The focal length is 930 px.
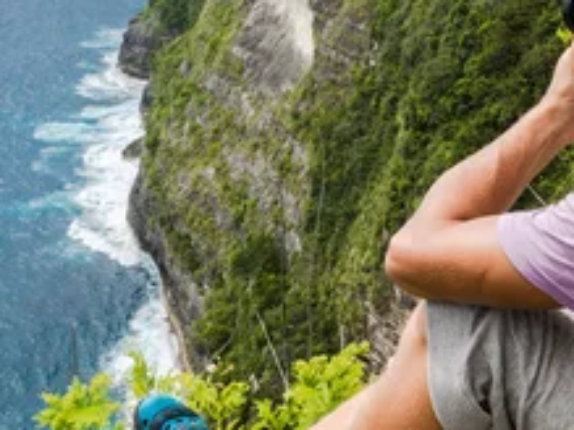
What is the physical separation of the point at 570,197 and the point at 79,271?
52.9 metres

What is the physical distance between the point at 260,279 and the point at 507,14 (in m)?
16.5

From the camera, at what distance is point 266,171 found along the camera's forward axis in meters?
49.5

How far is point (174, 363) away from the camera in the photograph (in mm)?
46354

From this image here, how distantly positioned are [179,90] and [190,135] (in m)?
6.82

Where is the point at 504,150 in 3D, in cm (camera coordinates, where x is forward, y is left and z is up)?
(286, -67, 20)

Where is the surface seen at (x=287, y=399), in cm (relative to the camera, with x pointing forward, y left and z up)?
(543, 0, -103)

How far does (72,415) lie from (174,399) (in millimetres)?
486

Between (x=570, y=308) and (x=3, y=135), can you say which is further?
(x=3, y=135)

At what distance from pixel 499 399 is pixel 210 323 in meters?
41.3

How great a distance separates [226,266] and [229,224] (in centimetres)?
327

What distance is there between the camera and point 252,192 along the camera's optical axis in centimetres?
4978

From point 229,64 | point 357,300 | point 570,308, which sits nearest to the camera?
point 570,308

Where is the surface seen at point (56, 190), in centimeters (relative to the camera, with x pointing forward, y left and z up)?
(6210, 1536, 174)

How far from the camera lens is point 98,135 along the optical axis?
69.7 meters

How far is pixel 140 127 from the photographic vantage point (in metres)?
70.4

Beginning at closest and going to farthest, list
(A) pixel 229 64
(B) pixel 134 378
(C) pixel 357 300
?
(B) pixel 134 378 → (C) pixel 357 300 → (A) pixel 229 64

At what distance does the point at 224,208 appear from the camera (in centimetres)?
5003

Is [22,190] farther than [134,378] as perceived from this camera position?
Yes

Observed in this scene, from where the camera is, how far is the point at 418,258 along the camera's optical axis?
2.63 meters

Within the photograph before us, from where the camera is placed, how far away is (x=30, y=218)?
191 ft

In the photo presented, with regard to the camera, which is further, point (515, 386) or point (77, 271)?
point (77, 271)

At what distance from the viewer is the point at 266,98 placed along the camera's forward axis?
53816mm
